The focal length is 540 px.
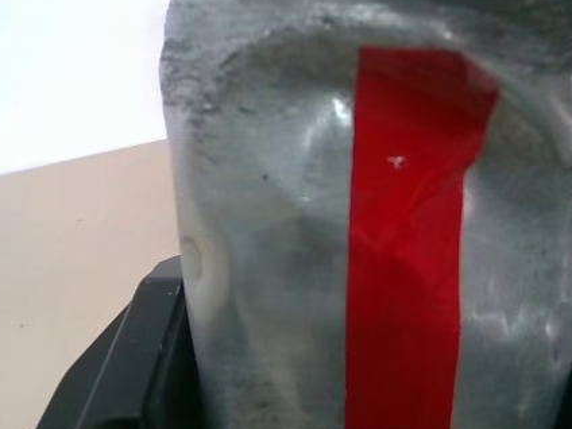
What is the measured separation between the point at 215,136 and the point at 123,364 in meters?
0.029

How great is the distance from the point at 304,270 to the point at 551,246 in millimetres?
27

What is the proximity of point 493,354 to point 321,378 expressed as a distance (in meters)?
0.019

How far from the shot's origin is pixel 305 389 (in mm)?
60

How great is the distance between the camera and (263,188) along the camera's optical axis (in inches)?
2.24

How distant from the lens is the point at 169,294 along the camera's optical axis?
7.2 cm

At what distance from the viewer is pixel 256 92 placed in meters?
0.057

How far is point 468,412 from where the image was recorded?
2.33 inches

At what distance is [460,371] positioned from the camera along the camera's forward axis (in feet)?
0.188

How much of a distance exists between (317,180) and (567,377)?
4.0 centimetres

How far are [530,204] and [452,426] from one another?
0.027 meters

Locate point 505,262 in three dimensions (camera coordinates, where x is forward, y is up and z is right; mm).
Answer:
(55, -5, 23)

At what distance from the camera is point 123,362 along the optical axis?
0.063 m

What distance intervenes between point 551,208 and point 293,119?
0.029 metres

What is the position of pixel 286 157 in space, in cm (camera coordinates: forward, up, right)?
(5.7, 0.6, 0.0)

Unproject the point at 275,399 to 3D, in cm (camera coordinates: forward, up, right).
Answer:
(6.2, -2.2, -0.1)

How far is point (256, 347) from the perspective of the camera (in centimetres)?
6.0

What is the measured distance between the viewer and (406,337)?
56 mm
